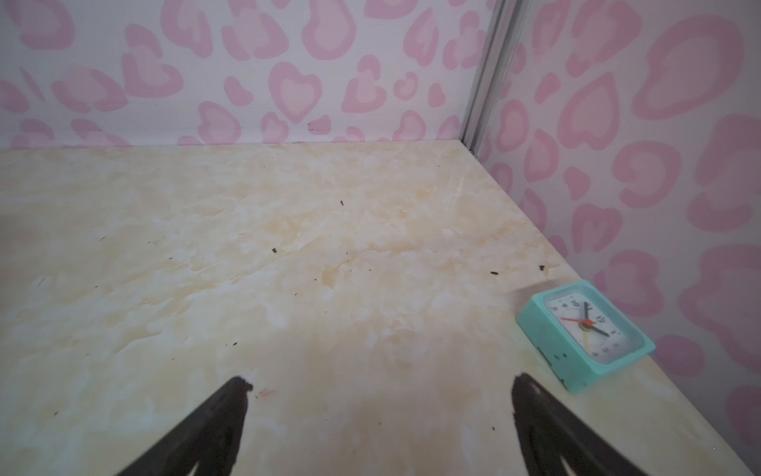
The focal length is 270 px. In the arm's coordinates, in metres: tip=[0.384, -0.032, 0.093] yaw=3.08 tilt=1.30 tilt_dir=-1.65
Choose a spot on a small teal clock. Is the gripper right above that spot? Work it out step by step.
Small teal clock: pixel (585, 333)
Where the gripper would land: (366, 451)
Error right in the picture ≈ 0.156 m
Error up in the picture ≈ 0.061 m
Picture right, in the arm's axes = (cos(yaw), sin(yaw)) = (cos(3.08), sin(3.08)) = (-0.998, 0.062)
Picture up, in the arm's axes = (-sin(yaw), cos(yaw)) = (-0.062, -0.998)
Move = error right * picture right + error up * picture up = 0.156 * (-0.998, 0.062) + 0.061 * (-0.062, -0.998) = (-0.159, -0.051) m
New position = tip + move = (0.384, -0.032) + (-0.159, -0.051) = (0.225, -0.083) m
Length of the move = sqrt((-0.159)^2 + (-0.051)^2) = 0.167 m
Lined up (within 0.02 m)? 0.167 >= 0.02, so no
